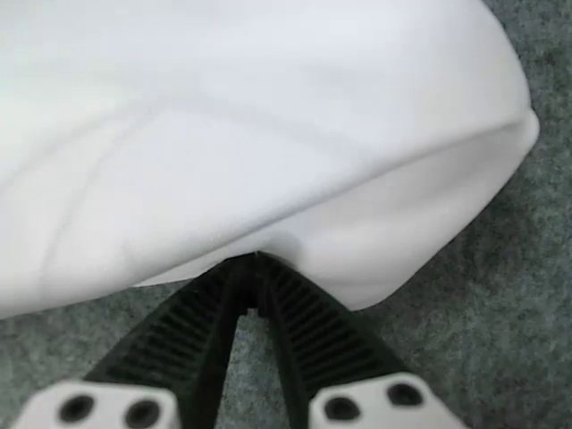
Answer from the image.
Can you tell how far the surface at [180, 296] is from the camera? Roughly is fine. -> The z-distance from the camera to the surface at [180, 296] is 0.10 m.
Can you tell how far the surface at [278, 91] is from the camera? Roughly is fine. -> The z-distance from the camera to the surface at [278, 91] is 0.12 m.
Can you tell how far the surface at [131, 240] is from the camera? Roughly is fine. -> The z-distance from the camera to the surface at [131, 240] is 0.12 m.
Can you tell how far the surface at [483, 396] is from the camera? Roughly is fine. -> The z-distance from the camera to the surface at [483, 396] is 0.13 m.
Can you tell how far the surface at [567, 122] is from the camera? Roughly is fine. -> The z-distance from the camera to the surface at [567, 122] is 0.14 m.
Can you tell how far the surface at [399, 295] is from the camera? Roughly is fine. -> The z-distance from the camera to the surface at [399, 295] is 0.14 m.
